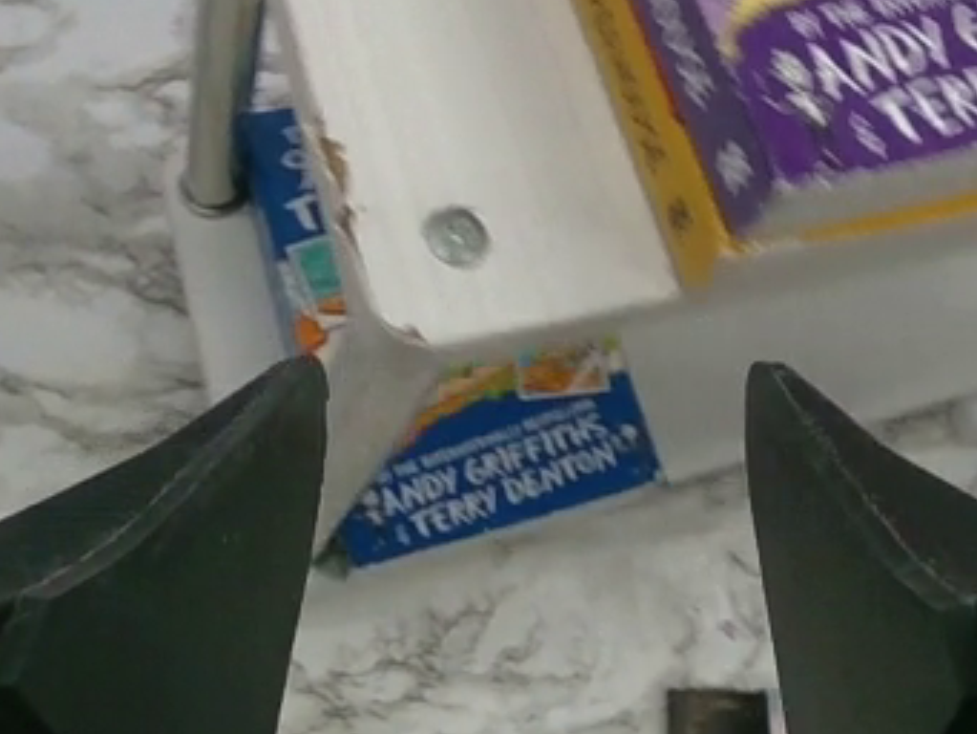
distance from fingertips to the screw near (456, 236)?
6.2 centimeters
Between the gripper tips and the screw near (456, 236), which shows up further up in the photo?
the screw near (456, 236)
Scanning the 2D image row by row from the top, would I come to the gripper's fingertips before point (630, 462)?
yes
